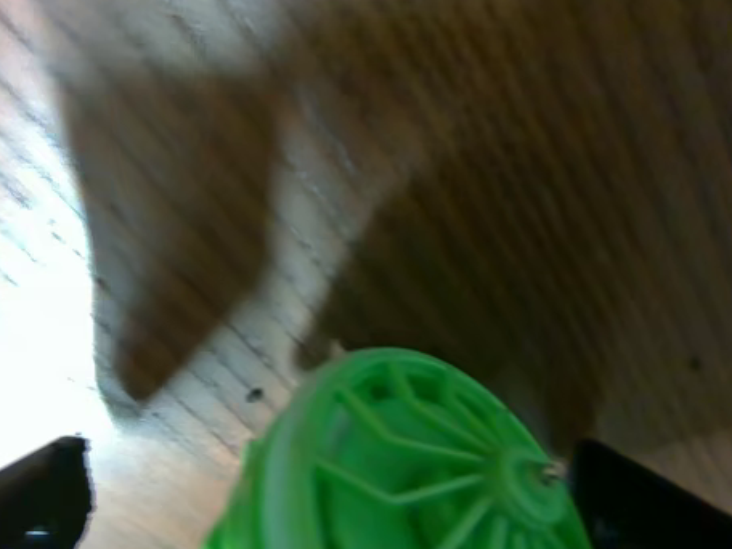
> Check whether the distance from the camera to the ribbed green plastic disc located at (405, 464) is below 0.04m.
no
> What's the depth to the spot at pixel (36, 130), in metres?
0.07m.
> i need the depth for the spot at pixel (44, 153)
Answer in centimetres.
7cm from the camera.
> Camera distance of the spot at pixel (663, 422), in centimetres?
9cm.
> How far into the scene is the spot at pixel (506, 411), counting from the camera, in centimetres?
About 9cm from the camera.
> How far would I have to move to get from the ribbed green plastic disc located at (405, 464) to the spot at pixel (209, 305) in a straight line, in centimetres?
It's about 4cm.
